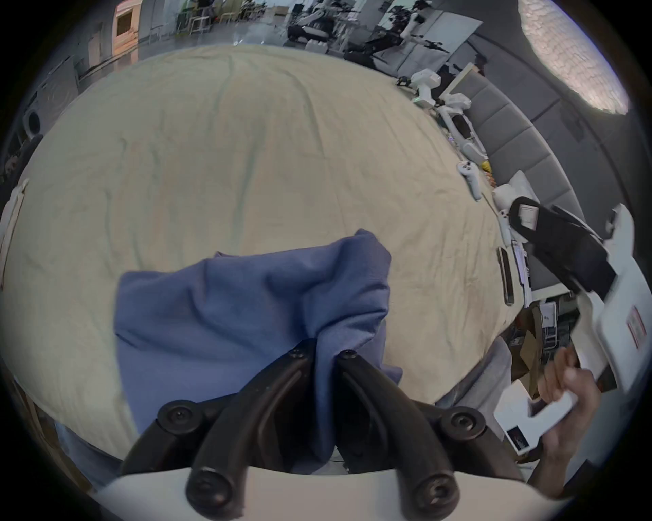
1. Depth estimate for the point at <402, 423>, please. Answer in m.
Looks like 0.043 metres.
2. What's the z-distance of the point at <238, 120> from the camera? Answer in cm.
Roughly 21.8 centimetres from the viewpoint.
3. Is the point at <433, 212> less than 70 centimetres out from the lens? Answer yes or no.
Yes.
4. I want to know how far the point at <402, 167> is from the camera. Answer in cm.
I'd estimate 31.5 centimetres.
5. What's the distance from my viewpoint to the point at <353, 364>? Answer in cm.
Close to 7.8 centimetres.
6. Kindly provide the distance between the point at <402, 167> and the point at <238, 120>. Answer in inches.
Roughly 11.5 inches.
